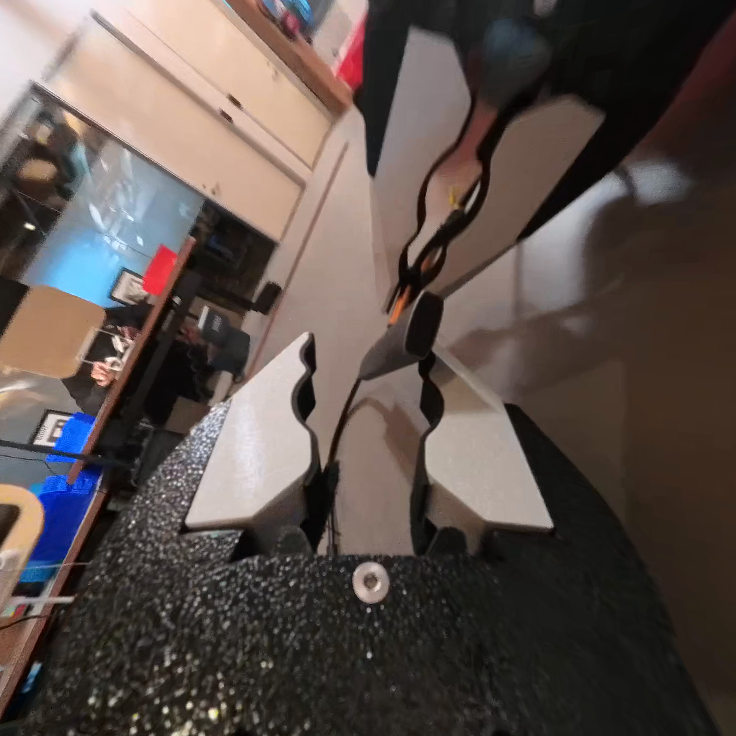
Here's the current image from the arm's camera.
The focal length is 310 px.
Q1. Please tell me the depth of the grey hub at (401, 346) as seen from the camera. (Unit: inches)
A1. Somewhere near 3.8 in.

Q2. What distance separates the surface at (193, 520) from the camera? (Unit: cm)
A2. The depth is 6.2 cm.

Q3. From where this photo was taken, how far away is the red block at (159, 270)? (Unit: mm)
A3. 1702 mm or so.

